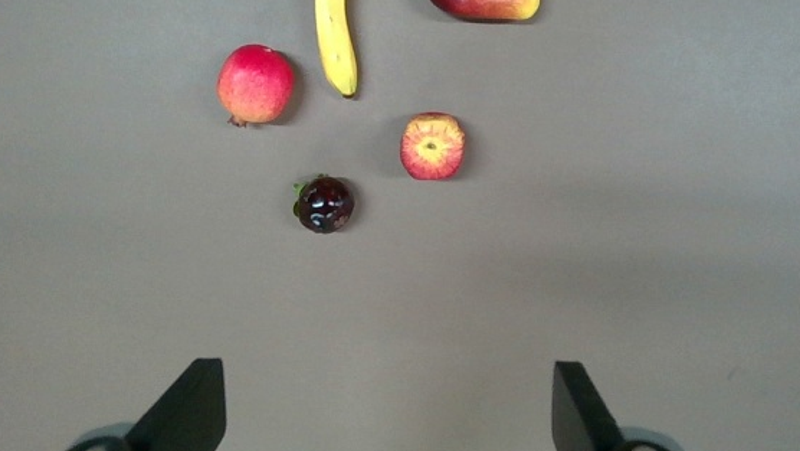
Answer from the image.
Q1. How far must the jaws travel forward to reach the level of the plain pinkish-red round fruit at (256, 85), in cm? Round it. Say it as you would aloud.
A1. forty centimetres

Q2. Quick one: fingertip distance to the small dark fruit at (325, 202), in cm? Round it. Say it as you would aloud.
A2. forty-three centimetres

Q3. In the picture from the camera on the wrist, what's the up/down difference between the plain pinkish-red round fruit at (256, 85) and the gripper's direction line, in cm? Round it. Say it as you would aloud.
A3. up twelve centimetres

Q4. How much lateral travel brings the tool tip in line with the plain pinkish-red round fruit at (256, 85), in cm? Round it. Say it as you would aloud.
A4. left fifteen centimetres

